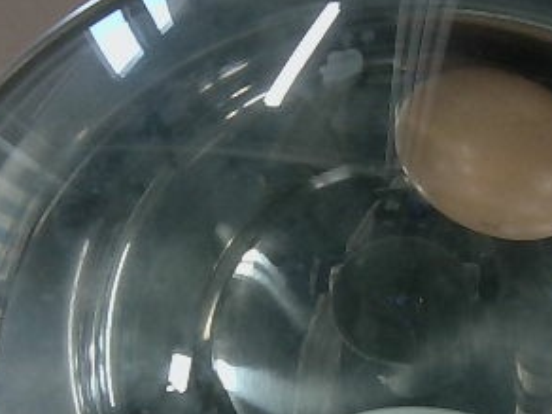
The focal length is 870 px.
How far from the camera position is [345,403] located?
26.7 cm

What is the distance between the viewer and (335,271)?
263 mm

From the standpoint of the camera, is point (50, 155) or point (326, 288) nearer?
point (50, 155)

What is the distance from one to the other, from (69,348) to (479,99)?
0.125 meters

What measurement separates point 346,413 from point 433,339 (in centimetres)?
3.6

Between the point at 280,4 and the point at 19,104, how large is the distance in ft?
0.193

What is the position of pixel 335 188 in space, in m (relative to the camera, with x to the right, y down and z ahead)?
(0.017, -0.005, 0.254)

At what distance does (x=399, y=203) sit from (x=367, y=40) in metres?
0.063

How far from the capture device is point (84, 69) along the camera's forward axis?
193 mm

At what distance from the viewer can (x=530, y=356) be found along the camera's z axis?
0.261m

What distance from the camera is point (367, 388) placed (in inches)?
10.47

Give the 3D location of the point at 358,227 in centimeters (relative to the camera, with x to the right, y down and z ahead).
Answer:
(2.4, 0.6, 25.9)

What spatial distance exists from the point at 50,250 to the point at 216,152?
0.163 ft

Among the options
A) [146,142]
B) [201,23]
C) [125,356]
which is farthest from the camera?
[125,356]

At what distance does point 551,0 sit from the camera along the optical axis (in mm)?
190

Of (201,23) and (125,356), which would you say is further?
(125,356)

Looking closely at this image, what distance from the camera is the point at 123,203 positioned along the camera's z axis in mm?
231

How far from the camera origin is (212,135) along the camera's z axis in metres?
0.230

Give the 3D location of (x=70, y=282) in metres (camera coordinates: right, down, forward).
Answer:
(-0.052, 0.020, 0.229)

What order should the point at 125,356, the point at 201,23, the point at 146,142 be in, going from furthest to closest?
the point at 125,356 > the point at 146,142 > the point at 201,23

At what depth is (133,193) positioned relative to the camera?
0.231 m

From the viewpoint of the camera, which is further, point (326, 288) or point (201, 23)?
point (326, 288)

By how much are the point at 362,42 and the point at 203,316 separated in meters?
0.097
